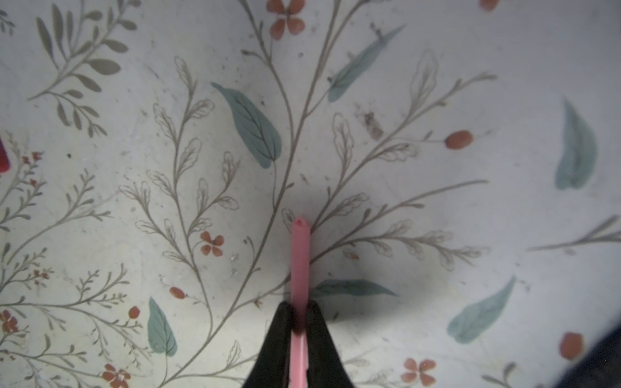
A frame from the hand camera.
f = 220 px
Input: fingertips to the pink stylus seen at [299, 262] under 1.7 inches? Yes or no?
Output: yes
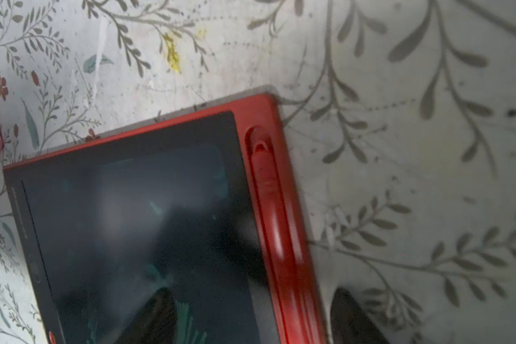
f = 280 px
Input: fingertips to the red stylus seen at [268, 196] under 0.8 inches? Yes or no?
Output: no
